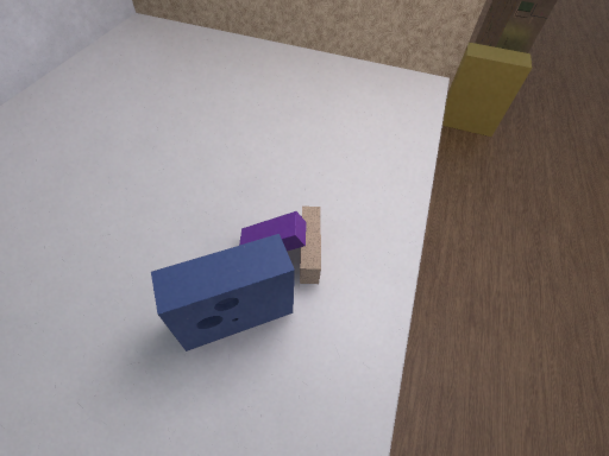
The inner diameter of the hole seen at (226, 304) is 30 mm.
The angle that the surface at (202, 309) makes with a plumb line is 0 deg.
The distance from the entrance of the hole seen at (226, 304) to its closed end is 9 mm.
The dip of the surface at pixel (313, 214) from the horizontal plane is 0 deg.
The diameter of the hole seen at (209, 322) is 33 mm.
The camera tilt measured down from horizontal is 54 deg.
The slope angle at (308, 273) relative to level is 88 deg.
